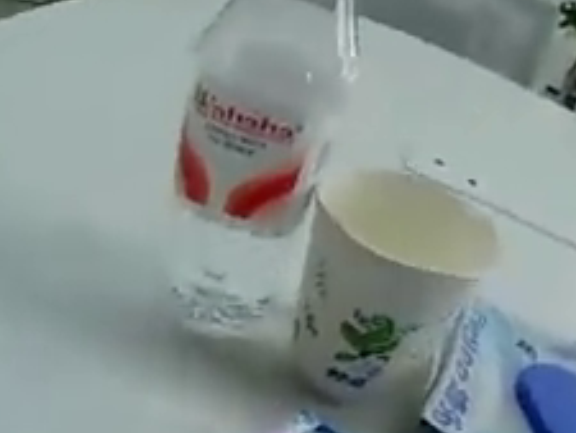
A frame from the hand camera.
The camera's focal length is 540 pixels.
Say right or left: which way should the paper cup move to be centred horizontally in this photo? left
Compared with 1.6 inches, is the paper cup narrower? No.
